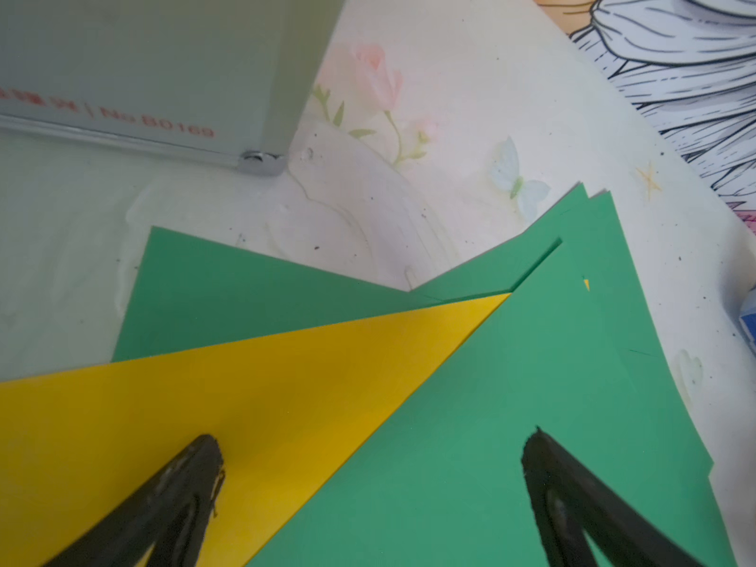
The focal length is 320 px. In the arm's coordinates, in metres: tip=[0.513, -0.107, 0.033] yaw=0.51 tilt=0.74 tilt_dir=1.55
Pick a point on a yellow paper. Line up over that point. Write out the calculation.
Yellow paper: at (47, 447)
Where the gripper would land: (350, 432)
Error right in the picture ≈ -0.083 m
Error up in the picture ≈ 0.007 m, after correcting for the viewing angle (in raw pixels, the point is below the landing spot)
Picture right, in the arm's axes = (cos(yaw), sin(yaw)) = (cos(0.51), sin(0.51)) = (0.873, 0.488)
Picture up, in the arm's axes = (-sin(yaw), cos(yaw)) = (-0.488, 0.873)
Move = error right × picture right + error up × picture up = -0.083 × (0.873, 0.488) + 0.007 × (-0.488, 0.873) = (-0.076, -0.034) m
New position = tip + move = (0.513, -0.107) + (-0.076, -0.034) = (0.437, -0.141) m
Distance to move = √((-0.076)² + (-0.034)²) = 0.083 m
Lined up to begin with (within 0.02 m)? 0.083 ≥ 0.02, so no
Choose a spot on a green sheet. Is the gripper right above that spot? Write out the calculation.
Green sheet: at (425, 501)
Where the gripper would land: (350, 432)
Error right in the picture ≈ 0.031 m
Error up in the picture ≈ -0.028 m
Picture right, in the arm's axes = (cos(yaw), sin(yaw)) = (cos(0.51), sin(0.51)) = (0.873, 0.488)
Picture up, in the arm's axes = (-sin(yaw), cos(yaw)) = (-0.488, 0.873)
Move = error right × picture right + error up × picture up = 0.031 × (0.873, 0.488) + (-0.028) × (-0.488, 0.873) = (0.041, -0.009) m
New position = tip + move = (0.513, -0.107) + (0.041, -0.009) = (0.554, -0.116) m
Distance to move = √(0.041² + (-0.009)²) = 0.042 m
Lined up (within 0.02 m)? 0.042 ≥ 0.02, so no
